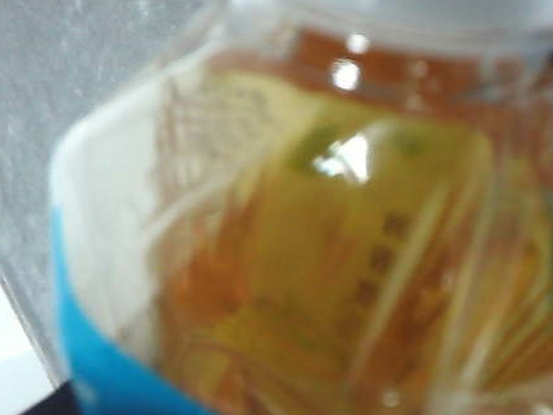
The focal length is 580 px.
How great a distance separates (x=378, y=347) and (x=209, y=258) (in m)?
0.068

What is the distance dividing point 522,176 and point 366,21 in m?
0.092

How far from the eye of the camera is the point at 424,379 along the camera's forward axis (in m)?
0.093

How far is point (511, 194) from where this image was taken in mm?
180

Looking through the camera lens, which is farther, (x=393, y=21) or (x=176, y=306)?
(x=393, y=21)

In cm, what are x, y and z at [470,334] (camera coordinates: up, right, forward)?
(-3.9, 5.9, 17.8)

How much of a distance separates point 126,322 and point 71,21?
32.2 centimetres

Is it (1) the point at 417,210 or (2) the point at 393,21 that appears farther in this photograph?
(2) the point at 393,21

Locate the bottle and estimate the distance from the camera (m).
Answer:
(375,286), 0.189 m

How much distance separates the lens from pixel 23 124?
53.5cm

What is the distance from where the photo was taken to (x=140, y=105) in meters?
0.260

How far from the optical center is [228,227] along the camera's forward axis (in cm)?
21.4

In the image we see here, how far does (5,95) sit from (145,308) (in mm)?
431

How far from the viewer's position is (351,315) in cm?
18.7

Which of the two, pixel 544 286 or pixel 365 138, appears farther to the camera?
pixel 365 138

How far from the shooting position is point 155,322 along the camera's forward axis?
12.2 centimetres

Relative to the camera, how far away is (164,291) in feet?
0.680

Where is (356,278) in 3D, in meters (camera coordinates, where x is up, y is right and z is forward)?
(-0.023, 0.026, 0.192)
